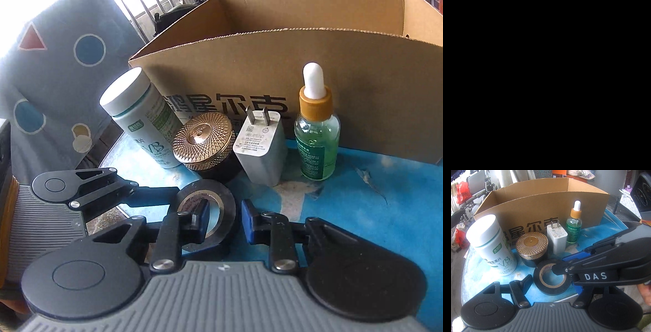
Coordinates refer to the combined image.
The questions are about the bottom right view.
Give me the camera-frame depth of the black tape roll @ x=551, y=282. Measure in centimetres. approximately 16.0 cm
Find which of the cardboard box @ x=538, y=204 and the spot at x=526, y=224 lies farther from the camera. the spot at x=526, y=224
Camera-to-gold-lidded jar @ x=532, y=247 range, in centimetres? approximately 15.3 cm
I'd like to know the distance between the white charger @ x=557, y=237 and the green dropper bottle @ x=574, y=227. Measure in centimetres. approximately 4.6 cm
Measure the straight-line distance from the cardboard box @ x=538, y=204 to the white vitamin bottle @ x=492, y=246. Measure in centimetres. approximately 10.3 cm
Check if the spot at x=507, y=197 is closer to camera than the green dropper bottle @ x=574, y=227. no
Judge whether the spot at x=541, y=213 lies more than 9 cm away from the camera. yes
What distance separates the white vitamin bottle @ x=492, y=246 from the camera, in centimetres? approximately 10.6 cm
